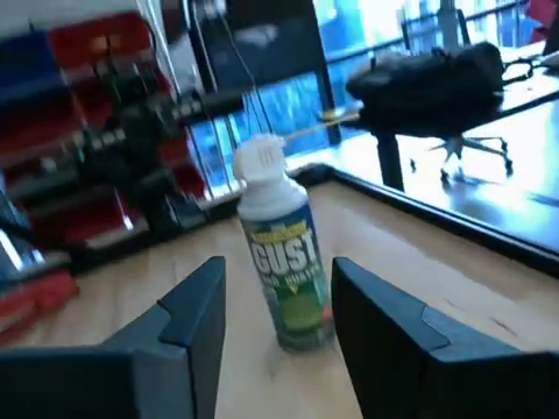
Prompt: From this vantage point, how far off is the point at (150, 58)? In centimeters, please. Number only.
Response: 206.4

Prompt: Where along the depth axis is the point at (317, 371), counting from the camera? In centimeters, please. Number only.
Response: 35.5

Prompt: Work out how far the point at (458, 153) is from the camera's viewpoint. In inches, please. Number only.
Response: 111.6

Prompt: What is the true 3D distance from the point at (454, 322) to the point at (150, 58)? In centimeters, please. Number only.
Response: 230.2

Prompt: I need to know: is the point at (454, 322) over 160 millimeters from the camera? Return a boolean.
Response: false

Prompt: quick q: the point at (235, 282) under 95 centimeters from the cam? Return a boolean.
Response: true

